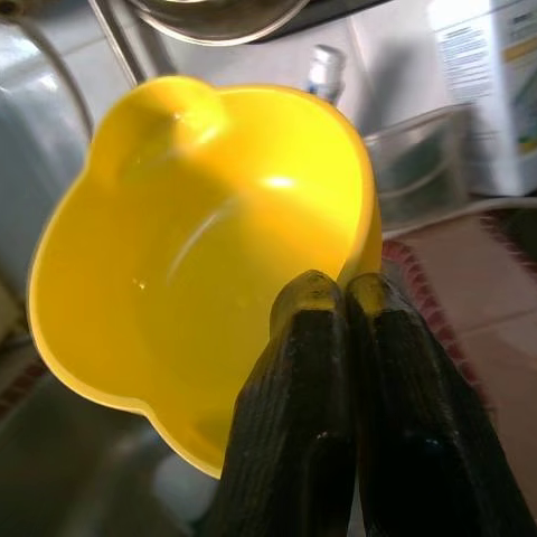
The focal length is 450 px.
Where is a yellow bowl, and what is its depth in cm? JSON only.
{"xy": [212, 195], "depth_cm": 19.5}
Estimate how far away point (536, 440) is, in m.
0.193
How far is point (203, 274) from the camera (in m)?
0.186
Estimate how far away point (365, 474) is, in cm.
6.5
